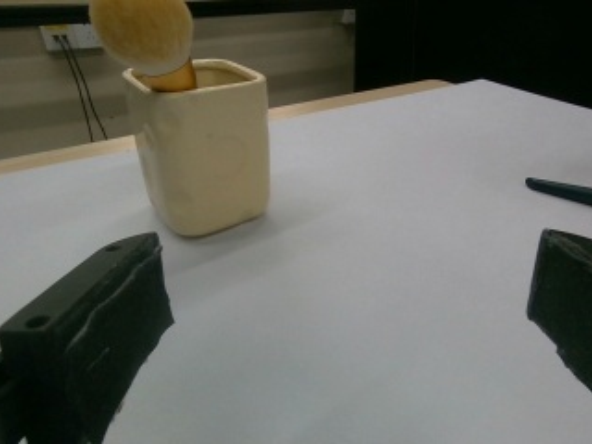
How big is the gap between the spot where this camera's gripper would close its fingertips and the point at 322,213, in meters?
0.219

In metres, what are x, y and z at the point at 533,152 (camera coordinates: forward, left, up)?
(0.439, -0.266, 0.078)

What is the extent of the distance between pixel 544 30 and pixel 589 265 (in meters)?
1.240

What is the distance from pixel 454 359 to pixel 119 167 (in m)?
0.345

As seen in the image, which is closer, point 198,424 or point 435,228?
point 198,424

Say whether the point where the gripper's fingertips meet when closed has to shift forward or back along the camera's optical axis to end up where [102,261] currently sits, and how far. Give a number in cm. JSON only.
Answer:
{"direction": "back", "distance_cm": 3.4}

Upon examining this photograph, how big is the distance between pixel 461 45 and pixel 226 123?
1290 millimetres

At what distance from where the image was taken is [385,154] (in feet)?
1.421

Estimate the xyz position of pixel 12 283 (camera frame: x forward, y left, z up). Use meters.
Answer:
(0.261, 0.182, -0.040)

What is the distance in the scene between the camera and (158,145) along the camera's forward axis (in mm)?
257

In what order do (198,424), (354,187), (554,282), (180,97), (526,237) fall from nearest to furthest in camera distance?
(554,282) < (198,424) < (180,97) < (526,237) < (354,187)

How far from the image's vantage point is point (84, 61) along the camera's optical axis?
1278 mm

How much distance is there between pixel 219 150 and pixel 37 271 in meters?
0.145

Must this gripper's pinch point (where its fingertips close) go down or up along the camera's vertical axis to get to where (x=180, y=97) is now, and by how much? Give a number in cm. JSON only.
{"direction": "up", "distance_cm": 8.1}

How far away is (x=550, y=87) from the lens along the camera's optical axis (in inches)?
41.44

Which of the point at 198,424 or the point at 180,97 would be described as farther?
the point at 180,97

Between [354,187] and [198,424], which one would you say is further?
[354,187]

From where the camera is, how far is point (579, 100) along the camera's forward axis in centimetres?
98.8

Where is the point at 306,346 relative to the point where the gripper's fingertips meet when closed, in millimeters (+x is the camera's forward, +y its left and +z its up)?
(106, 7, -61)

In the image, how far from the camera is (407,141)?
463 millimetres

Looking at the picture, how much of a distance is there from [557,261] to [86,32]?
1467 mm

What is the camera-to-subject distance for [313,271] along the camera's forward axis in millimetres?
272

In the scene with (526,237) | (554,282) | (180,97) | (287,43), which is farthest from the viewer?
(287,43)

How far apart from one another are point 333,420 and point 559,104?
61.3 cm

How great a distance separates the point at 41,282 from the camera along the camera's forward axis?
0.858 feet

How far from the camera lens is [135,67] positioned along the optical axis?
214 mm

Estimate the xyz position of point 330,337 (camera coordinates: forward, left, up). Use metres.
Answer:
(0.224, -0.019, -0.065)
